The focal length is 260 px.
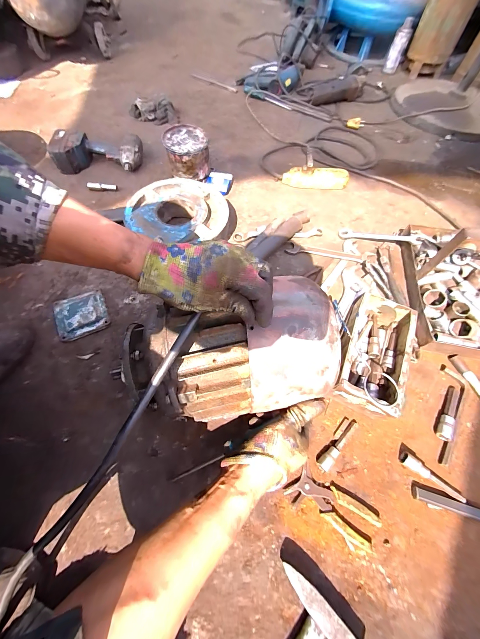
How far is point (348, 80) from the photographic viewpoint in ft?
3.171

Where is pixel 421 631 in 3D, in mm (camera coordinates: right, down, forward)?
(240, 412, 370)

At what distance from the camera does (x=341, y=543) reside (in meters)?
0.407

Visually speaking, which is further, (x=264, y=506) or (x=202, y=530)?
(x=264, y=506)

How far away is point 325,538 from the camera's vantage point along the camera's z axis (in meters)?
0.409

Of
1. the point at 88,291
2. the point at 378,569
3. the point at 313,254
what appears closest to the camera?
the point at 378,569

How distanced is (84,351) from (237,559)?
430 millimetres

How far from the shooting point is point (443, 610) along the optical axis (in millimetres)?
379

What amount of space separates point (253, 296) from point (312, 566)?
1.302 ft

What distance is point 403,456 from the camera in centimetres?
44.9

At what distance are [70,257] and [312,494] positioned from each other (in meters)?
0.471

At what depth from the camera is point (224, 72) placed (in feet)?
3.734

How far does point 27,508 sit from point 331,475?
0.468 m

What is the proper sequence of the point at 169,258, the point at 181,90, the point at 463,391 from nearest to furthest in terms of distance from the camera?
the point at 169,258, the point at 463,391, the point at 181,90

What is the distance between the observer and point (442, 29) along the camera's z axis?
0.995m

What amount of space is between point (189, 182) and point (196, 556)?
0.724 m

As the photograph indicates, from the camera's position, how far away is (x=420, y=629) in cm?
37.1

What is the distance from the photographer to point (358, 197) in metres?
0.746

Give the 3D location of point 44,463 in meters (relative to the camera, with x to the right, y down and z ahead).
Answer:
(-0.312, 0.228, 0.429)

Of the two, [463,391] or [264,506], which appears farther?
[463,391]

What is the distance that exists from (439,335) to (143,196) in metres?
0.721

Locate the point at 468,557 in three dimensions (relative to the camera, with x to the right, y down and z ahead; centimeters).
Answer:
(33.3, 34.6, 40.4)

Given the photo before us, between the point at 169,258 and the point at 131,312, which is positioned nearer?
the point at 169,258
